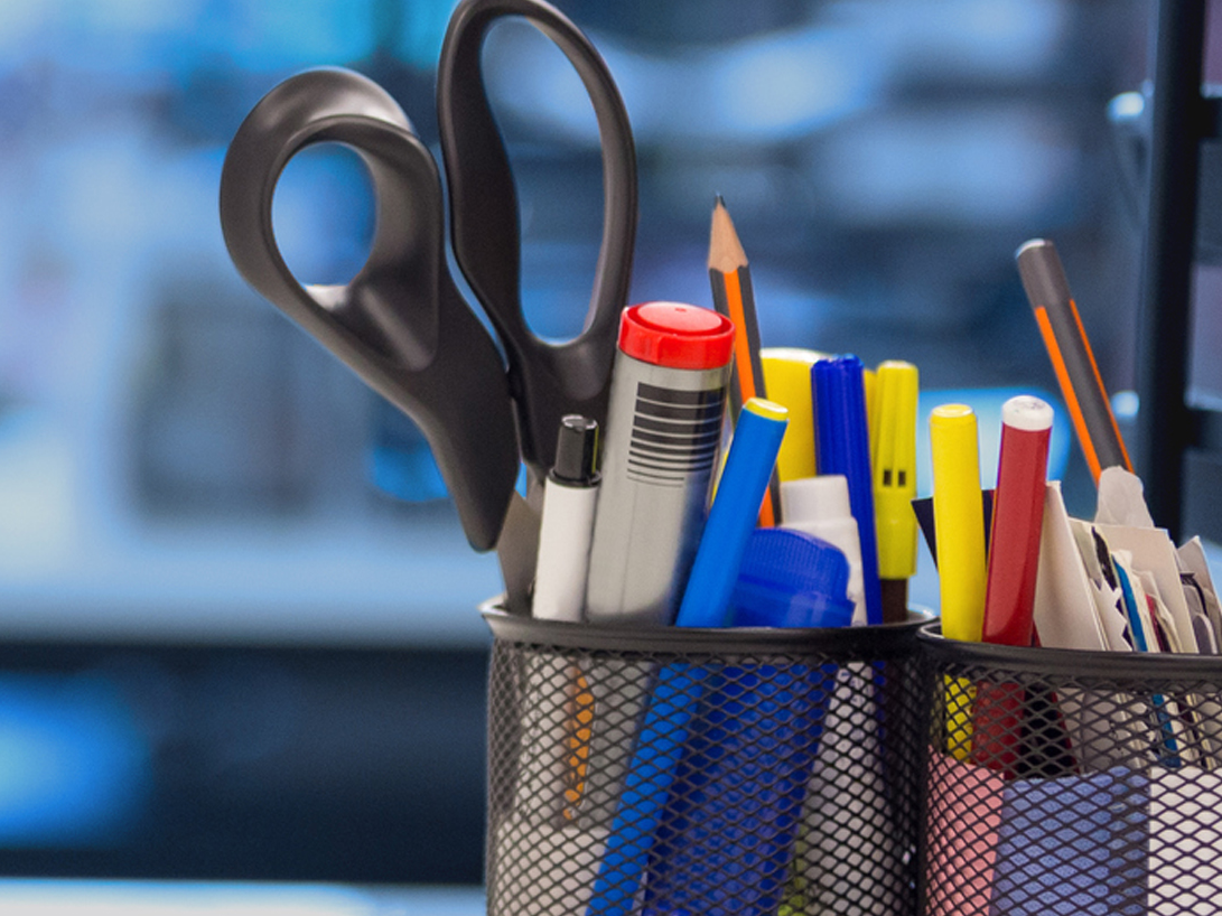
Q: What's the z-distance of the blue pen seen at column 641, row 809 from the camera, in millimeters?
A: It's about 678 millimeters away.
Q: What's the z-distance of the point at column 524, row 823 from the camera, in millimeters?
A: It's about 694 millimeters away.
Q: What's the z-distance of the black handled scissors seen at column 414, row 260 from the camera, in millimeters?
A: It's about 690 millimeters away.
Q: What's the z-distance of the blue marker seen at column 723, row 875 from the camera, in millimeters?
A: It's about 675 millimeters away.
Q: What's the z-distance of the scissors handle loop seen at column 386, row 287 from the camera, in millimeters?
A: It's about 690 millimeters away.
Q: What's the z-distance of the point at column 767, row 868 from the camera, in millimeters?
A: It's about 676 millimeters away.
